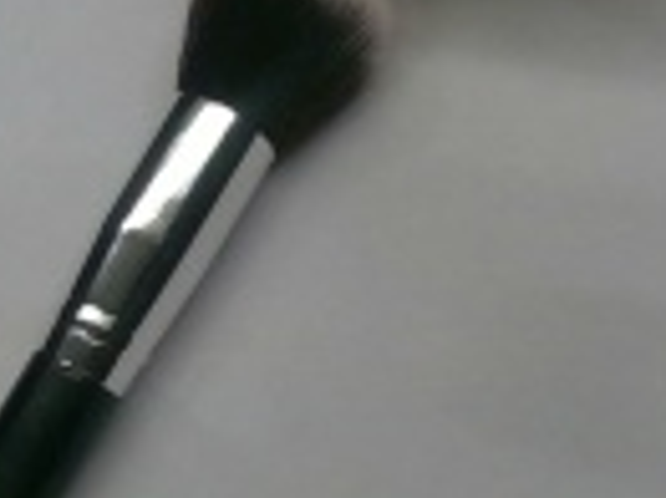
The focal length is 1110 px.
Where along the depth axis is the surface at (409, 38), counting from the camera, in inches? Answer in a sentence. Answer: It's about 8.3in away.
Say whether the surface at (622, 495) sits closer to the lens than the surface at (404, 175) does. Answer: yes
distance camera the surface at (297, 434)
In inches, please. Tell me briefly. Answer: Estimated at 7.3in.
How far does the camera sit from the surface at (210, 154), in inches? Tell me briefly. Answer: Estimated at 7.5in.
